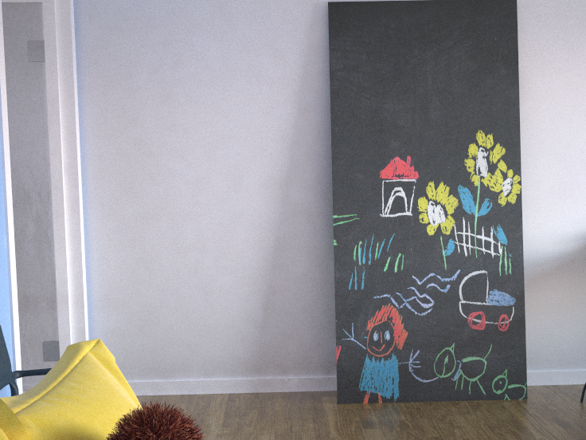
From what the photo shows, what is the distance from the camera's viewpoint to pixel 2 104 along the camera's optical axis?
2.56m

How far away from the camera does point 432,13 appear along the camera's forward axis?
359cm

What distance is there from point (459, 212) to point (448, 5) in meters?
1.05

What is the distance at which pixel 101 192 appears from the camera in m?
3.64

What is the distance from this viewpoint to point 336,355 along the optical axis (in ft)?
11.6

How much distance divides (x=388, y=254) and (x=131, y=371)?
1480 mm

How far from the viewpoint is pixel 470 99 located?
11.8ft

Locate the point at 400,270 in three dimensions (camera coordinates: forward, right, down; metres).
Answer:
(3.55, 0.54, 0.25)

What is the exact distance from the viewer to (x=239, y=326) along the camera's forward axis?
371 centimetres

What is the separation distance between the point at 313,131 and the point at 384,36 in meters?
0.59

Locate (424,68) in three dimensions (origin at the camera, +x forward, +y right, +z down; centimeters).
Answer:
(358, 66, -76)

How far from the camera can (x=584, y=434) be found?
306 cm

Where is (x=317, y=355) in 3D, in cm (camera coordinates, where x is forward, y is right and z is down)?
(373, 13, 72)

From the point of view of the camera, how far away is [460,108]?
358cm

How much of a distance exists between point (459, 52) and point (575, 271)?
1.30 m

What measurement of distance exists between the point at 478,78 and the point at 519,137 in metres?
0.36

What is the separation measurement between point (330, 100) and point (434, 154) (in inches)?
23.2

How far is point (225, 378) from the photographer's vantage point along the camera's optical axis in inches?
147
